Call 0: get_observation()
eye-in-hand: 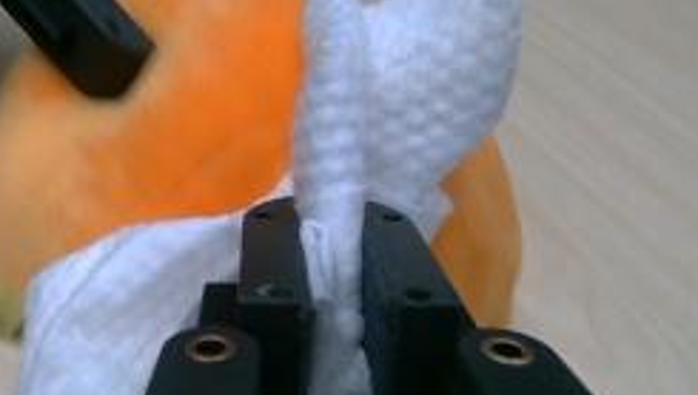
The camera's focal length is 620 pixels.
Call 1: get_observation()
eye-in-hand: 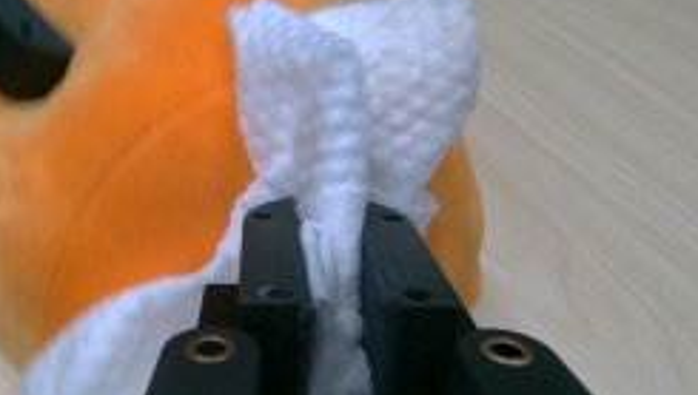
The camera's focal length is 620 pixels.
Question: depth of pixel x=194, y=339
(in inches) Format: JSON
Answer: {"answer_in": 2.6}

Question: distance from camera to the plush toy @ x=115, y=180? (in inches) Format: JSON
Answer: {"answer_in": 4.5}

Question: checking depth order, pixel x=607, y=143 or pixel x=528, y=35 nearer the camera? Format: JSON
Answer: {"answer": "pixel x=607, y=143"}

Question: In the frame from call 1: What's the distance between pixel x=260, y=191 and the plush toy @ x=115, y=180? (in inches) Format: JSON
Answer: {"answer_in": 1.4}

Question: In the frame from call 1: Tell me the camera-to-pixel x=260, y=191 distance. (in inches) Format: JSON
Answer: {"answer_in": 3.9}

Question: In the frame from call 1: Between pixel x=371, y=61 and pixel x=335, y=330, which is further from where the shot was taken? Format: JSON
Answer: {"answer": "pixel x=371, y=61"}

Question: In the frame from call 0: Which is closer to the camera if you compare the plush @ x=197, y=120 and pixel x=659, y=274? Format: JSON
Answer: {"answer": "plush @ x=197, y=120"}

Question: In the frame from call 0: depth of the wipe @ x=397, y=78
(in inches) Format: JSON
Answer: {"answer_in": 4.2}

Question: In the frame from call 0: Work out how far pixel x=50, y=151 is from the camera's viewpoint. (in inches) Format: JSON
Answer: {"answer_in": 5.0}

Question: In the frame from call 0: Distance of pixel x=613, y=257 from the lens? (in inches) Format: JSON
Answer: {"answer_in": 9.2}

